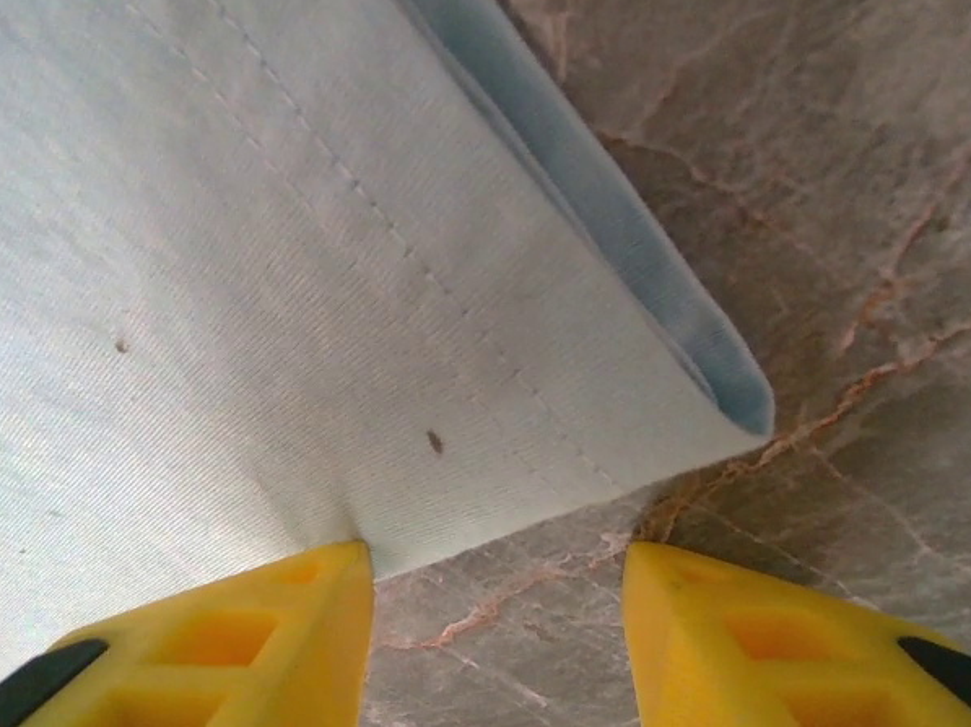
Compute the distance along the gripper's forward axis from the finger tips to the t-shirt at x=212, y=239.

0.5 cm

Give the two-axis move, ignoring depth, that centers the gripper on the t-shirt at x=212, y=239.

3.5 cm left; 4.9 cm up

